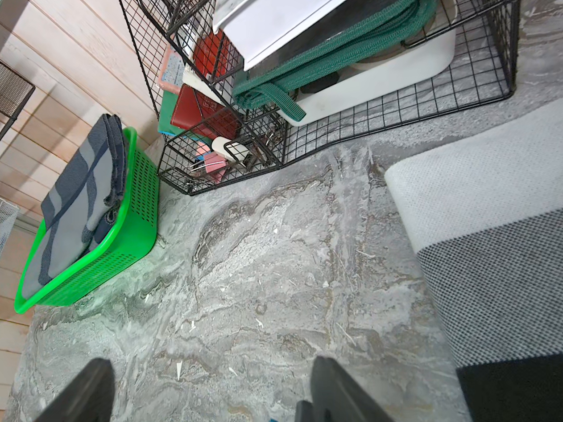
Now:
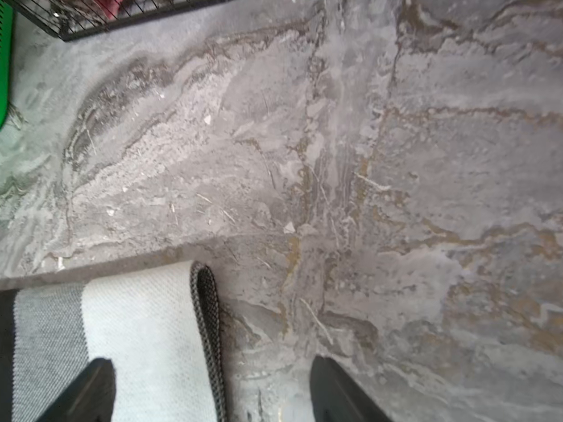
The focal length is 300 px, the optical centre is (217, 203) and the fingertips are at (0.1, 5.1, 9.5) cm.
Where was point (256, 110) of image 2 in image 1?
[301, 223]
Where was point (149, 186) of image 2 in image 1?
[245, 271]
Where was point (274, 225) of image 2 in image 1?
[317, 284]
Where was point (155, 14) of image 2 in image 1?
[242, 178]
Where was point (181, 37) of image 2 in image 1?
[257, 188]
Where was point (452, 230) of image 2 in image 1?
[408, 274]
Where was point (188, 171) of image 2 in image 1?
[266, 260]
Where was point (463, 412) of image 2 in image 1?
[428, 371]
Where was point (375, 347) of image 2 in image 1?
[378, 343]
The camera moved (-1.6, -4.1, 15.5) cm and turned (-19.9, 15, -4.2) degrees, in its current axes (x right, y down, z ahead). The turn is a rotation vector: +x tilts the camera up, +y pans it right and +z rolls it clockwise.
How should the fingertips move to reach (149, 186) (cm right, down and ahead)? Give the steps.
Same point in image 1: (245, 271)
Lens distortion: small, but non-square pixels can throw off triangulation
Estimated depth ≈ 21.5 cm
Right of the camera = (x - centre x) × depth / focal length = (149 - 217) × 21.5 / 300 = -4.9 cm
Down from the camera = (y - centre y) × depth / focal length = (186 - 203) × 21.5 / 300 = -1.2 cm
From the fingertips = (right, down, depth) - fingertips = (-4.9, -1.2, 21.5) - (0.1, 5.1, 9.5) = (-5.0, -6.3, 12.0) cm
Is that point where the fingertips would close? no
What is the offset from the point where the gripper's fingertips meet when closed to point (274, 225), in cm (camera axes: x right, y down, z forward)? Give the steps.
Same point in image 1: (317, 284)
Lens distortion: small, but non-square pixels can throw off triangulation
Estimated depth ≈ 16.8 cm
Right of the camera = (x - centre x) × depth / focal length = (274 - 217) × 16.8 / 300 = 3.2 cm
Down from the camera = (y - centre y) × depth / focal length = (225 - 203) × 16.8 / 300 = 1.2 cm
From the fingertips = (right, down, depth) - fingertips = (3.2, 1.2, 16.8) - (0.1, 5.1, 9.5) = (3.1, -3.9, 7.3) cm
Is that point where the fingertips would close? no
